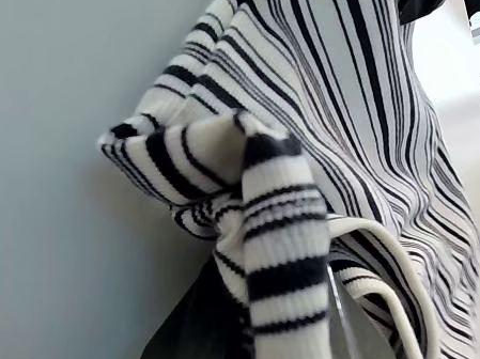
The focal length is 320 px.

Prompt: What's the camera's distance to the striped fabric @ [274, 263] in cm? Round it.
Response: approximately 5 centimetres

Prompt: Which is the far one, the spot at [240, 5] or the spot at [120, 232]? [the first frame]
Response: the spot at [240, 5]

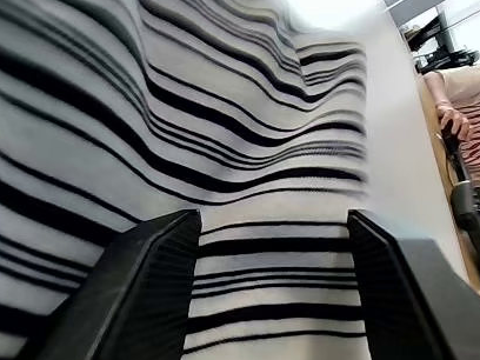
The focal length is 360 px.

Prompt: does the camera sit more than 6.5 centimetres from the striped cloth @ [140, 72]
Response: yes

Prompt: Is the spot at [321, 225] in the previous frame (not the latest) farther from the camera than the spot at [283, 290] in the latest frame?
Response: no

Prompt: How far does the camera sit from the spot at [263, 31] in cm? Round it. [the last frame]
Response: approximately 16 centimetres

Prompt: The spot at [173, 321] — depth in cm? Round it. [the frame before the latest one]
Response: approximately 6 centimetres

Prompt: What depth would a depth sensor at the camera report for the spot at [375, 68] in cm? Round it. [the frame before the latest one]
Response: approximately 14 centimetres

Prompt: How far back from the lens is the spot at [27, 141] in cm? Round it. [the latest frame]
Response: approximately 8 centimetres

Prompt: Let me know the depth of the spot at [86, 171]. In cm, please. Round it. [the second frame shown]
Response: approximately 8 centimetres

